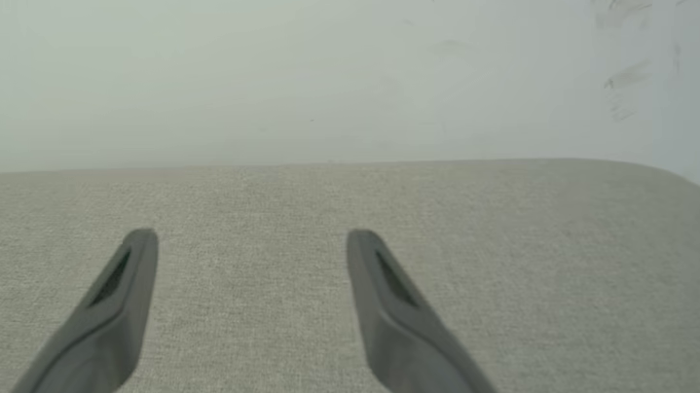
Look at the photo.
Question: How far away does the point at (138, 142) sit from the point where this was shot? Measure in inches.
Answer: 24.8

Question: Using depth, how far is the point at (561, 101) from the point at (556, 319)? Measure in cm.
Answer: 41.8

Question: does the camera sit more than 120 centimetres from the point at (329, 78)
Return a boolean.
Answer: false

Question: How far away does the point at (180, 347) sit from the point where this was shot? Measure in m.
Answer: 0.257

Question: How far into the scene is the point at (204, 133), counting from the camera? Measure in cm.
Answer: 63.3

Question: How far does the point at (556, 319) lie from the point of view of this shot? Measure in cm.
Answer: 30.4

